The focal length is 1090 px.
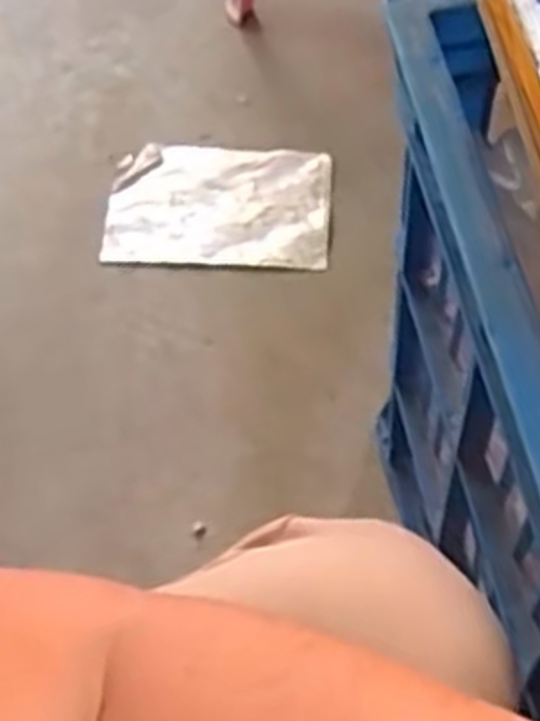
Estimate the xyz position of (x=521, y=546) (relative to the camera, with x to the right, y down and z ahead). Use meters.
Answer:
(0.123, 0.090, 0.533)

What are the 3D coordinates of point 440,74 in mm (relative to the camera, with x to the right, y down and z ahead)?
(78, -130, 483)

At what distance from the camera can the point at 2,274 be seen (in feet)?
3.023

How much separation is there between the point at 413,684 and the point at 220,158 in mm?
776

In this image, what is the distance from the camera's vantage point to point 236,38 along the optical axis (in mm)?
1115

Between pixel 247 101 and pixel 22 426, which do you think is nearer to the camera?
pixel 22 426

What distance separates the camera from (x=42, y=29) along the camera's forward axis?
1.092 m

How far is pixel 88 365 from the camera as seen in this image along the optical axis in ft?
2.922

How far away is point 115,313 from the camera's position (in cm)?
91.9

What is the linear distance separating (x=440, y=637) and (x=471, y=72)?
307 mm

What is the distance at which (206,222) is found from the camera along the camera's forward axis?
3.183ft

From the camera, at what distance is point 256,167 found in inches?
39.50

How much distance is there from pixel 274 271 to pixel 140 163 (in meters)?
0.172

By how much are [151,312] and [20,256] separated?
0.391 feet

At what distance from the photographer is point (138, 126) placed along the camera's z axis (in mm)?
1058

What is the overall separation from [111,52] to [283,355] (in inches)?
15.74

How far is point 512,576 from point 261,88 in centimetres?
69.0

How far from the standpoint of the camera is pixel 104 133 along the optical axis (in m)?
1.036

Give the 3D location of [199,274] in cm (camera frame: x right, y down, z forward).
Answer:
(-6.1, -7.5, 94.7)
